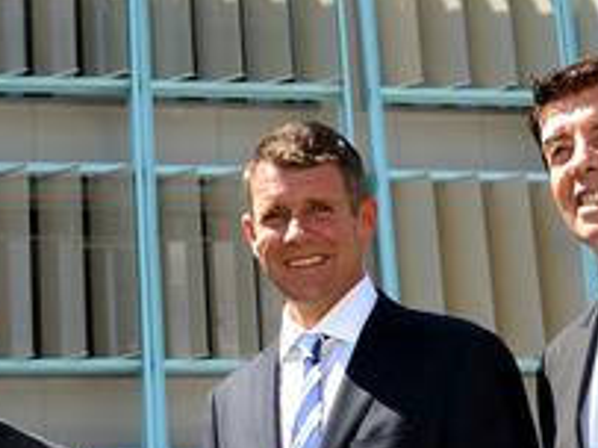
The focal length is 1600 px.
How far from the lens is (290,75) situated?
2177 centimetres

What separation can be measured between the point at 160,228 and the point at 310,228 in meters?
17.3

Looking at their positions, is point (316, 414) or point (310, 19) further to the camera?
point (310, 19)

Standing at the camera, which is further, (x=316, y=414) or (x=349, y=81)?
(x=349, y=81)

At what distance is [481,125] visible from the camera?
2317 cm

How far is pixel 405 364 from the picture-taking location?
3.57 m

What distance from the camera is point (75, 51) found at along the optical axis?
21.1 m

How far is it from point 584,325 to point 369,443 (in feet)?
1.79

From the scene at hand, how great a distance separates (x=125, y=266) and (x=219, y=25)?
361cm

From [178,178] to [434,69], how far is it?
3.99 meters

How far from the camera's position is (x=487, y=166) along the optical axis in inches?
907

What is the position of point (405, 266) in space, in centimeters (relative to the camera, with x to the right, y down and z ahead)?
(139, 57, 2125)

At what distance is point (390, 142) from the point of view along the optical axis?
74.6 feet

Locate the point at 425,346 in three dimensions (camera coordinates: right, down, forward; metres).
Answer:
(0.28, 0.27, 3.59)

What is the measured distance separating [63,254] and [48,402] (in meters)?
1.90

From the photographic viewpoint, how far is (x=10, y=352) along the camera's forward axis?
1990 centimetres

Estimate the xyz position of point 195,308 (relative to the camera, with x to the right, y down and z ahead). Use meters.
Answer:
(-1.33, 1.08, 20.60)

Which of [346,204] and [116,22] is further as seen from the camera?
[116,22]

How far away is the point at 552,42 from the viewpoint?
2294 cm

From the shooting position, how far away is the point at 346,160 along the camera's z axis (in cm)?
374

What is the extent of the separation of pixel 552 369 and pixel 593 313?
152mm
